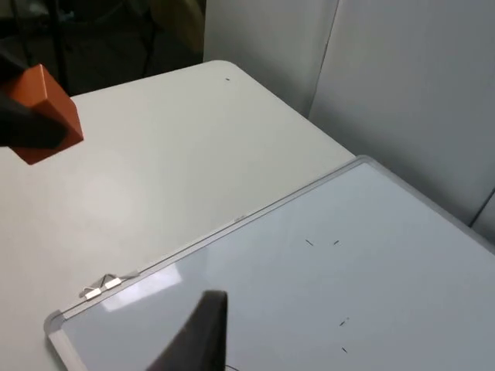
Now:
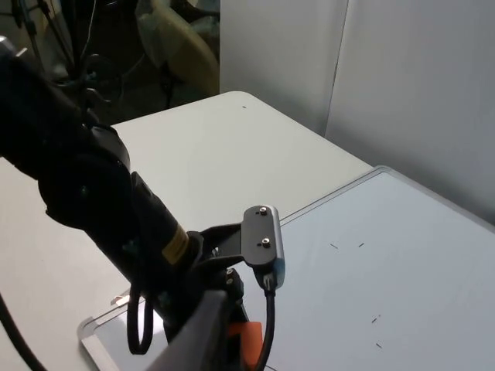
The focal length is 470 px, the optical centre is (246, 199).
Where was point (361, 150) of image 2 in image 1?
[344, 135]
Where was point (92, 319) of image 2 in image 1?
[59, 313]
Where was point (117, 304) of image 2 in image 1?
[86, 296]
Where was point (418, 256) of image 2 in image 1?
[392, 256]
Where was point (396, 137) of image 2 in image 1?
[380, 126]
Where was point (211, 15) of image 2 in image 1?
out of view
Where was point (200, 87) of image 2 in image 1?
[184, 41]
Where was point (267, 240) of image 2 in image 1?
moved
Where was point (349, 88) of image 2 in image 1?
[337, 70]
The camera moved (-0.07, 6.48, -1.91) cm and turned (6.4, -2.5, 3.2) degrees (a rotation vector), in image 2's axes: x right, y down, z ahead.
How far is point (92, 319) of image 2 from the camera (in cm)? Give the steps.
Match in image 1: (59, 313)
Lens distortion: small
With the camera's turn undone = (59, 313) rotated by (-6.4, 2.5, -3.2) degrees = (84, 378)
Shift in y = 378 − 319 = 59 px
Pixels from centre = 378 − 199 = 179 px
Depth = (focal length × move down − pixels from centre × move ahead) / shift = (470 × 6.48 − 179 × (-1.91)) / 59 = (3045.6 − (-341.89)) / 59 = 3387.49 / 59 = 57.4 cm
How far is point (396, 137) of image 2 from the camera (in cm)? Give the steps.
Match in image 1: (380, 126)
Lens distortion: small
With the camera's turn undone = (380, 126) rotated by (-6.4, 2.5, -3.2) degrees = (398, 171)
Shift in y = 171 − 137 = 34 px
Pixels from centre = 171 − 199 = -28 px
Depth = (focal length × move down − pixels from centre × move ahead) / shift = (470 × 6.48 − (-28) × (-1.91)) / 34 = (3045.6 − 53.48) / 34 = 2992.12 / 34 = 88.0 cm
